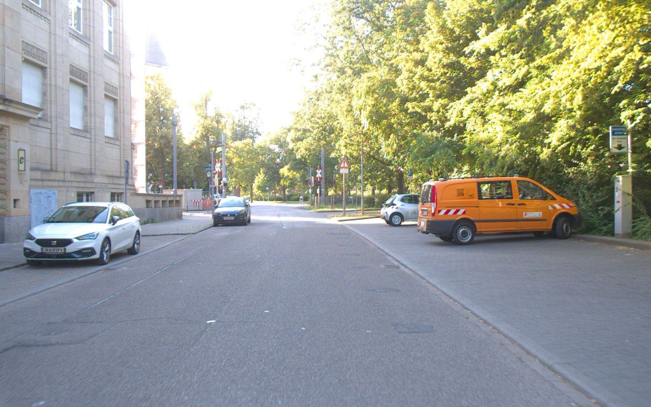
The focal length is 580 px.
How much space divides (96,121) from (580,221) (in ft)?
62.8

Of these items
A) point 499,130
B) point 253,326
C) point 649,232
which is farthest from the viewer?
point 499,130

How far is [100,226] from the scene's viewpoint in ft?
46.5

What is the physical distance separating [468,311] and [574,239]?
10298 mm

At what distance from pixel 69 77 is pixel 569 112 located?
1816 centimetres

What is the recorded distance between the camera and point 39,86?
20508mm

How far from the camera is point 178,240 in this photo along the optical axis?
2180 centimetres

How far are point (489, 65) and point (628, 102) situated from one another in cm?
692

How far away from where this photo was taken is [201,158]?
77.9 m

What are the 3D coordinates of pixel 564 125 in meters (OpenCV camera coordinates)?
(7.45, -2.30, 17.82)

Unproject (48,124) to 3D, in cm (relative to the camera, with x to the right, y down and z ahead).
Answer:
(-979, -266, 2064)

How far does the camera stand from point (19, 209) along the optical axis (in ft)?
59.9

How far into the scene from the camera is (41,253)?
1289cm

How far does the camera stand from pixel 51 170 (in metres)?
20.6

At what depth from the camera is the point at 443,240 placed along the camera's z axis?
61.8ft

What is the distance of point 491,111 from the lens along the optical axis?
2126cm

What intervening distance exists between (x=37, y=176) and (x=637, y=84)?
64.3 ft

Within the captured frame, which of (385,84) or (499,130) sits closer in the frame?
(499,130)

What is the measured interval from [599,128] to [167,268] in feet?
46.6

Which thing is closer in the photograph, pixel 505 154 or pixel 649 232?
pixel 649 232

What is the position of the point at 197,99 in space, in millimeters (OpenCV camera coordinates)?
(-16797, -12949, 76032)

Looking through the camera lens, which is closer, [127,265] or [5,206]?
[127,265]

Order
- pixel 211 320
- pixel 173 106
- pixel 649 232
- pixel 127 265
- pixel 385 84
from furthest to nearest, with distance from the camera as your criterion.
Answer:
1. pixel 173 106
2. pixel 385 84
3. pixel 649 232
4. pixel 127 265
5. pixel 211 320
